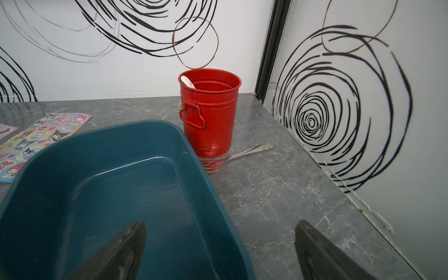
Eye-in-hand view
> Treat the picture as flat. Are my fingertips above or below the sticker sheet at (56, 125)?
below
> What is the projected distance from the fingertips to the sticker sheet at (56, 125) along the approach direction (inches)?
8.8 inches
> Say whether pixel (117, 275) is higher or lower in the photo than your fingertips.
lower
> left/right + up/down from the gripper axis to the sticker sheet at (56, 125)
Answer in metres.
left 0.327 metres; down 0.029 metres
